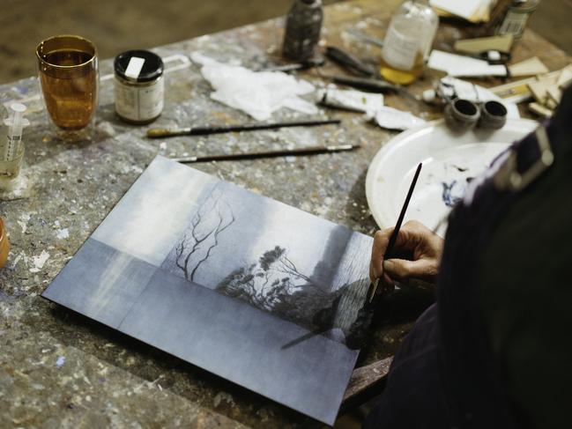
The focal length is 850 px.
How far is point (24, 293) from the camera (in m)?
0.844
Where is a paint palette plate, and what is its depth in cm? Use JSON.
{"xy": [436, 170], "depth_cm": 104.8}
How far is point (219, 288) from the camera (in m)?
0.858
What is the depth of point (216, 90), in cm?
108.3
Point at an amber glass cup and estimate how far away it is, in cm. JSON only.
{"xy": [69, 80], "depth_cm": 93.6}
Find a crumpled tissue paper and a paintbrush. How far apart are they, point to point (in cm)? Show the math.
Crumpled tissue paper: at (255, 88), depth ≈ 109.1 cm
Paintbrush: at (234, 128), depth ≈ 103.1 cm
Gap in the image plane ≈ 6.1 cm
Depth gap = 109.1 - 103.1 = 6.0 cm
Distance = √(gap in the image plane² + depth gap²) = √(6.1² + 6.0²) = 8.6 cm
